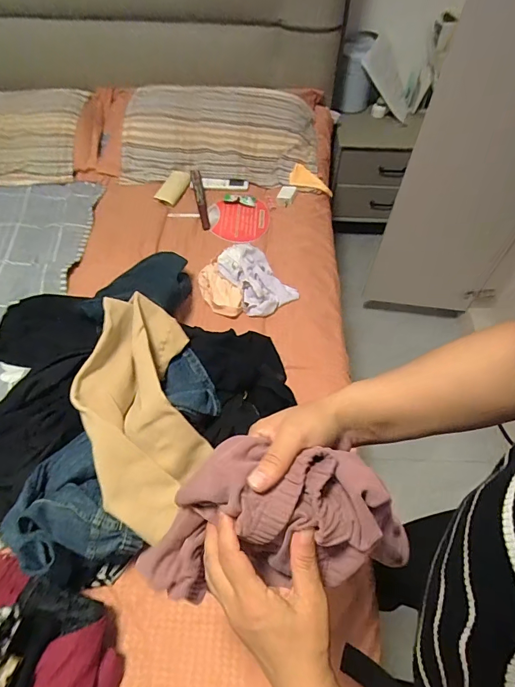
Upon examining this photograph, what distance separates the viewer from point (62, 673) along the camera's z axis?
53.3 centimetres

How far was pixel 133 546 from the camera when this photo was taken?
65.7 centimetres

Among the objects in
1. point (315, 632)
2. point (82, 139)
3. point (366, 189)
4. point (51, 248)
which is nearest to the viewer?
point (315, 632)

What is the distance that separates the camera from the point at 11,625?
517 millimetres

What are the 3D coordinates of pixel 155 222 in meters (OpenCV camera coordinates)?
(-0.339, -0.394, 1.353)

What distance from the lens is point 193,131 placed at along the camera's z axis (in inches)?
60.73

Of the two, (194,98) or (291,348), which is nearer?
(291,348)

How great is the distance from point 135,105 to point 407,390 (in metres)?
1.70

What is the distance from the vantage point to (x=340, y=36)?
5.364ft

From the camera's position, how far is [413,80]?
63.03 inches

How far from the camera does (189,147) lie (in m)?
1.52

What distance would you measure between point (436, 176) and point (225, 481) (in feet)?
3.93

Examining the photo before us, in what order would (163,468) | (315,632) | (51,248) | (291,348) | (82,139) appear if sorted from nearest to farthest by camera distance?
(315,632) → (163,468) → (291,348) → (51,248) → (82,139)

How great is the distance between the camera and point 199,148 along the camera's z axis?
1.51 metres

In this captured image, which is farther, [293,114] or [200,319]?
[293,114]

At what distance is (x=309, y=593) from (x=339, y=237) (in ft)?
6.66

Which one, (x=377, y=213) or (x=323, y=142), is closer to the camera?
(x=323, y=142)

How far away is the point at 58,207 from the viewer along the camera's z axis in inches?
56.83

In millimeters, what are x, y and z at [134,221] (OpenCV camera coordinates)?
(-407, -398, 1355)

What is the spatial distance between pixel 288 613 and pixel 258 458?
11.7 centimetres

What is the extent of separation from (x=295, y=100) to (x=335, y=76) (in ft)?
1.65

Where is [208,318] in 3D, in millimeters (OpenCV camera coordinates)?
(-131, -64, 1066)

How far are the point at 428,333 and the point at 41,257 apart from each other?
5.050 ft
